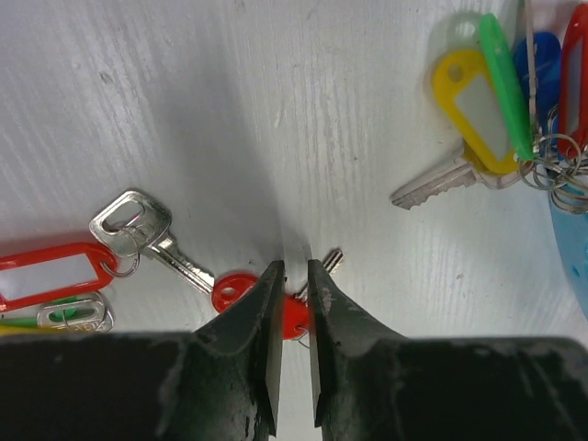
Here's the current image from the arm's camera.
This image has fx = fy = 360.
For a robot that picked up the yellow plastic key tag near 462,83, which way would it carry it to reach the red-tagged key near 48,275, left or right in the frame?
=> Left.
Is the end effector positioned to the left of the red key near 231,287? Yes or no?
=> No.
If the robot picked up the yellow plastic key tag near 462,83, which way would it have to carry it in the image to reach the red-tagged key near 48,275, down or up?
=> Down.
Would the fingertips end up short of the yellow plastic key tag near 462,83 if the gripper moved forward exactly 0.6 inches? Yes or no?
=> Yes.
Which vertical direction in the frame gets the yellow plastic key tag near 462,83 over to the red key near 231,287?
=> Down.
